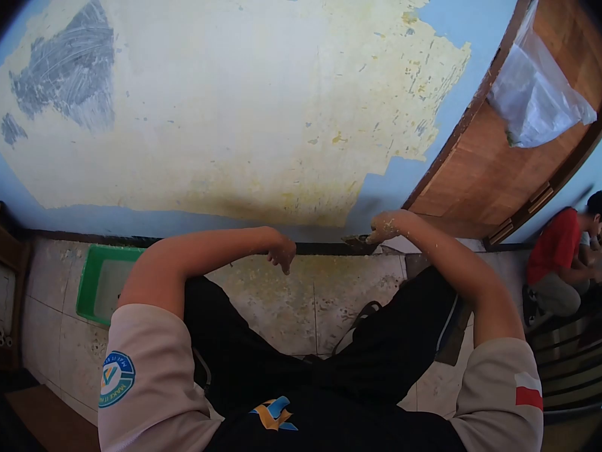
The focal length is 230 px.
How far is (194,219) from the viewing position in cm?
67.2

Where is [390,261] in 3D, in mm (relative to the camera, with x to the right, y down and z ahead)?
(398, 159, 969)

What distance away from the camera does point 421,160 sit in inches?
19.28

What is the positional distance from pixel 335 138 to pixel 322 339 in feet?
2.194

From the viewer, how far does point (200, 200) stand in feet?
1.950

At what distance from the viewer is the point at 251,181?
538 mm

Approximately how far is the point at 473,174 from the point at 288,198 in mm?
688

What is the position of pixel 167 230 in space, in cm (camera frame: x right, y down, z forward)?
(-46.3, 1.4, 71.1)

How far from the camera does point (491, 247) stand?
3.392 feet

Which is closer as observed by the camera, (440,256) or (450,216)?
(440,256)

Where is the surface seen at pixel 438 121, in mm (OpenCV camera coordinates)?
(287, -220, 386)

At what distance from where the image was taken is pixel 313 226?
74.8 cm

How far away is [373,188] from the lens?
58.0 cm

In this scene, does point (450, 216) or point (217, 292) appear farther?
point (450, 216)

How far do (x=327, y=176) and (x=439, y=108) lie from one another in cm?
30.3

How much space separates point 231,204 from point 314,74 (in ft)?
1.382

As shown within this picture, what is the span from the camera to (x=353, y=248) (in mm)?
696

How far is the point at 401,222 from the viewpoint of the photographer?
1.480 feet

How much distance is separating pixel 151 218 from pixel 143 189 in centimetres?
16.8

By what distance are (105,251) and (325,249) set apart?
3.804ft
